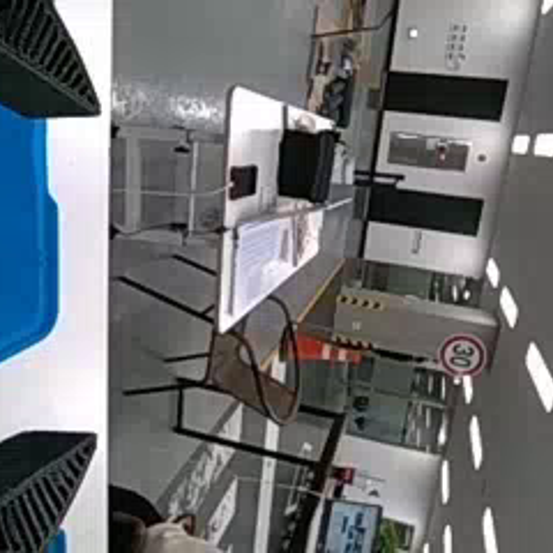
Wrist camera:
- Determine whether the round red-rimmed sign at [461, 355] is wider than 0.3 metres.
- yes
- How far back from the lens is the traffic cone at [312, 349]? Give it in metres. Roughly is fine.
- It's about 4.90 metres away.
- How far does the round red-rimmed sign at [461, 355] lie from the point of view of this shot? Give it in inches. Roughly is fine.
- Depth: 194 inches.
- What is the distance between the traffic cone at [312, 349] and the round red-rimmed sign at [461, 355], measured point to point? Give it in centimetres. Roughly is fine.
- approx 149 centimetres
